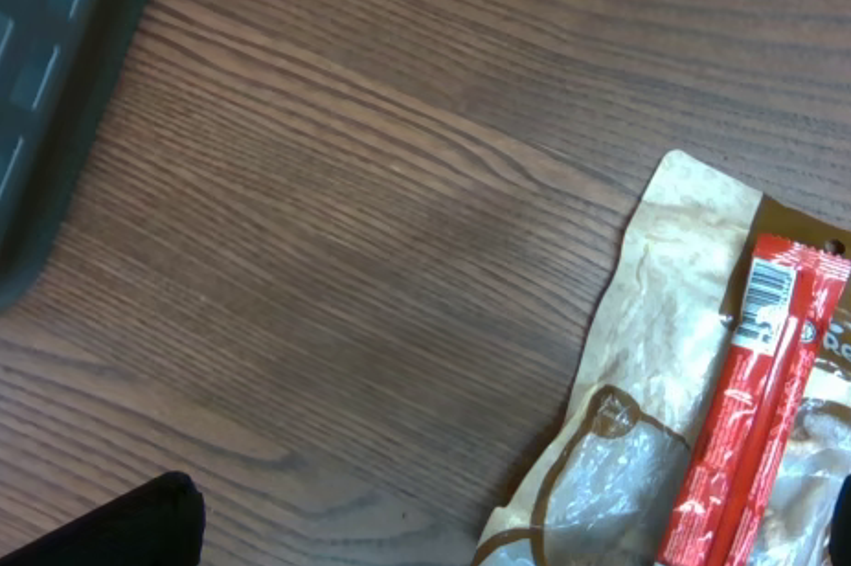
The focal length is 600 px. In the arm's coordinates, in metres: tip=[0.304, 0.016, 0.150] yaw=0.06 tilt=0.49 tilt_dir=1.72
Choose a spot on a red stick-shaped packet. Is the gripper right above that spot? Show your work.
Red stick-shaped packet: at (798, 276)
Going straight down, the gripper lands at: (523, 390)
Error right in the picture ≈ 0.099 m
Error up in the picture ≈ 0.046 m
Picture right, in the arm's axes = (cos(yaw), sin(yaw)) = (cos(0.06), sin(0.06)) = (0.998, 0.060)
Picture up, in the arm's axes = (-sin(yaw), cos(yaw)) = (-0.060, 0.998)
Move = error right × picture right + error up × picture up = 0.099 × (0.998, 0.060) + 0.046 × (-0.060, 0.998) = (0.096, 0.052) m
Goal = tip + move = (0.304, 0.016) + (0.096, 0.052) = (0.400, 0.068) m
Length of the move = √(0.096² + 0.052²) = 0.109 m
Lined up (within 0.02 m)? 0.109 ≥ 0.02, so no
